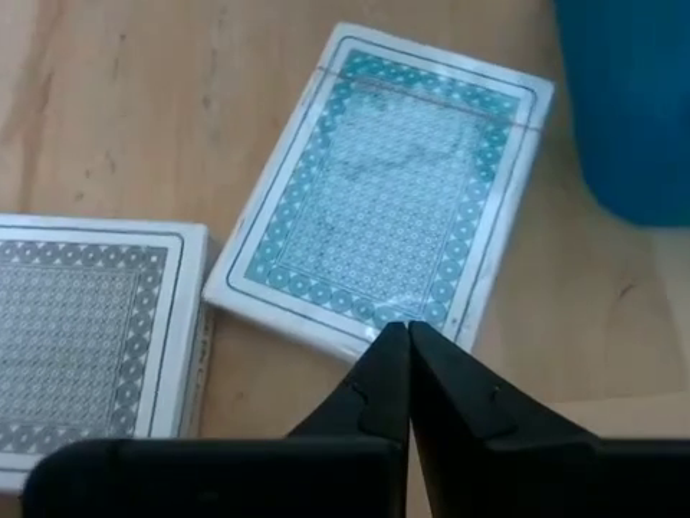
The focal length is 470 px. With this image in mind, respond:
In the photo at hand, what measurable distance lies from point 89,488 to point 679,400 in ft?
0.587

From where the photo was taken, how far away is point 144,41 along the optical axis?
0.197 m

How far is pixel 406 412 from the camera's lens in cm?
6.6

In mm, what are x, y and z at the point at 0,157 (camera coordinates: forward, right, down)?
(189, -138, -41)

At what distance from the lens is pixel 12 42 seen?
20.0 cm

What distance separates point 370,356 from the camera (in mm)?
85

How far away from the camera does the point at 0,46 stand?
20.0cm

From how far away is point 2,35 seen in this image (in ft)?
0.659

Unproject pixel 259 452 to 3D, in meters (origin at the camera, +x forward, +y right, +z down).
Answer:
(0.034, -0.006, 0.014)

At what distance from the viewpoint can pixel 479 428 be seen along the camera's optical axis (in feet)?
0.194

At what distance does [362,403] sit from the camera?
66 mm

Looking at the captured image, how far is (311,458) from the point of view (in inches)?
1.33

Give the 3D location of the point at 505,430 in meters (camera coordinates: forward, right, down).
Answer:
(0.057, 0.020, 0.022)
